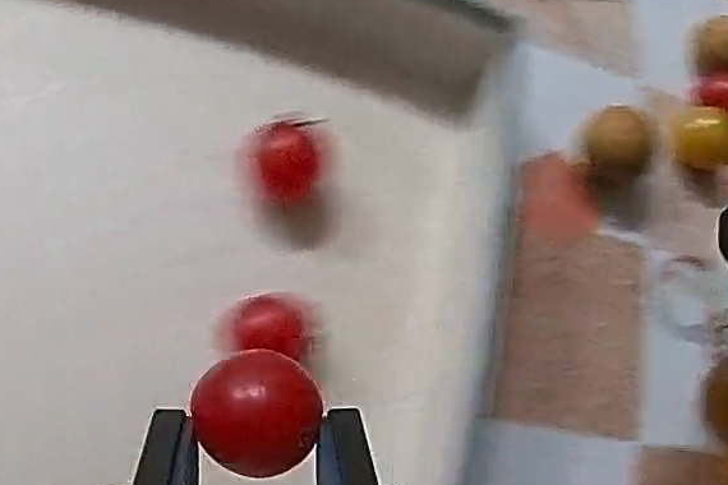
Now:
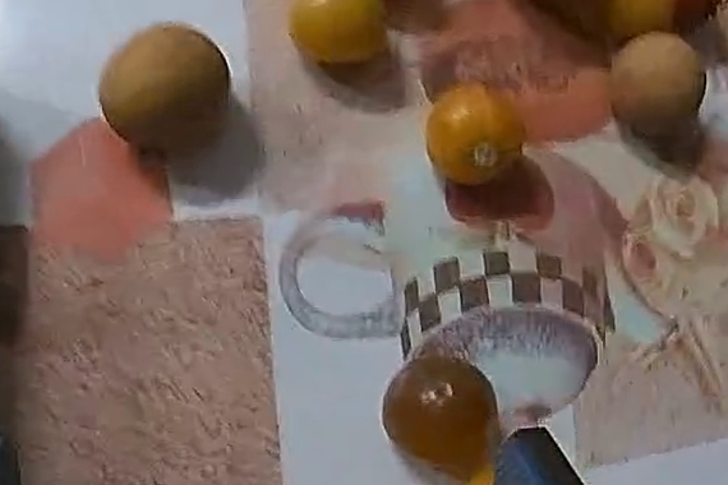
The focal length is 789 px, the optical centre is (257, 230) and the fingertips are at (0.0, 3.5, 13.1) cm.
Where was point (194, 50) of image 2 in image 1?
[649, 130]
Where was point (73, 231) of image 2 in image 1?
[539, 220]
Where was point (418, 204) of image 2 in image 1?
[724, 269]
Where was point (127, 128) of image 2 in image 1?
[600, 164]
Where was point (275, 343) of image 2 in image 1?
[642, 329]
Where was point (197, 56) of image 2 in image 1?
[645, 135]
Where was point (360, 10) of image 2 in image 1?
[725, 141]
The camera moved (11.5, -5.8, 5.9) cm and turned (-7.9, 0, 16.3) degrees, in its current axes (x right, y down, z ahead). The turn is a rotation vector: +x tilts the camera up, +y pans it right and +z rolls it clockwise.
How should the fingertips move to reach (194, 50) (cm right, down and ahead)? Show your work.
In image 1: (649, 130)
Lens distortion: too large to triangulate
Depth ≈ 15.4 cm
Right of the camera = (x - centre x) · depth / focal length = (194 - 257) · 15.4 / 789 = -1.2 cm
Down from the camera = (y - centre y) · depth / focal length = (50 - 230) · 15.4 / 789 = -3.5 cm
From the fingertips = (right, down, depth) - fingertips = (-1.2, -3.5, 15.4) - (0.0, 3.5, 13.1) = (-1.2, -7.0, 2.3) cm
If I closed now, would that point be between the fingertips? no
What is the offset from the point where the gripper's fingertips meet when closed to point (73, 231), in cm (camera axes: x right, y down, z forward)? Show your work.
In image 1: (539, 220)
Lens distortion: small
With the camera's turn undone = (539, 220) rotated by (7.9, 0, -16.3) degrees = (514, 31)
Shift in x = 514 - 73 = 441 px
Pixels from centre = 514 - 257 = 257 px
Depth = (focal length · move right - pixels from centre · move ahead) / shift = (789 · 11.5 - 257 · 5.9) / 441 = (9073.5 - 1516.3) / 441 = 7557.2 / 441 = 17.1 cm
Right of the camera = (x - centre x) · depth / focal length = (73 - 257) · 17.1 / 789 = -4.0 cm
Down from the camera = (y - centre y) · depth / focal length = (231 - 230) · 17.1 / 789 = 0.0 cm
From the fingertips = (right, down, depth) - fingertips = (-4.0, 0.0, 17.1) - (0.0, 3.5, 13.1) = (-4.0, -3.5, 4.0) cm
If I closed now, would that point be between the fingertips? no
